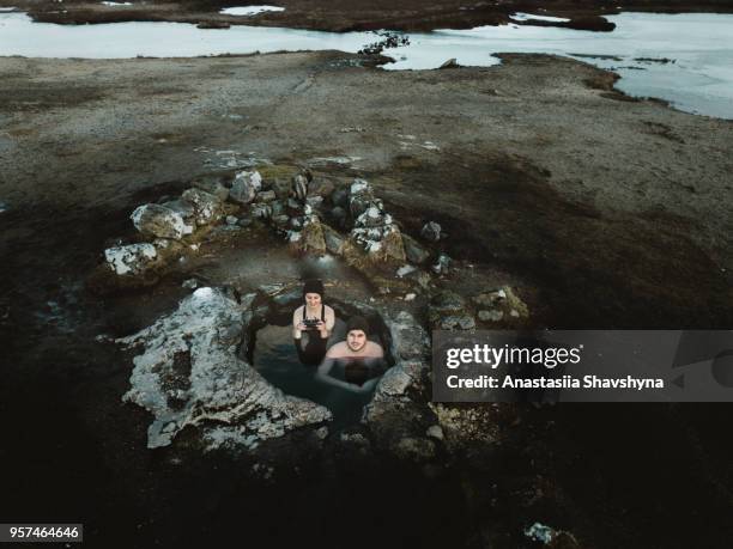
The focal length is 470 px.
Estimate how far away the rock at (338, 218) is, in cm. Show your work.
Endpoints: (338, 205), (338, 228)
Physical span ≈ 38.4 cm
Span in the image = 228 − 205 = 23 px
Distance = focal length × physical span / span in the image = 470 × 38.4 / 23 = 784.7 cm
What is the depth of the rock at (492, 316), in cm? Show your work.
Endpoints: (478, 315), (503, 315)
Physical span ≈ 31.9 cm
Span in the image = 503 − 478 = 25 px
Distance = focal length × physical span / span in the image = 470 × 31.9 / 25 = 599.7 cm
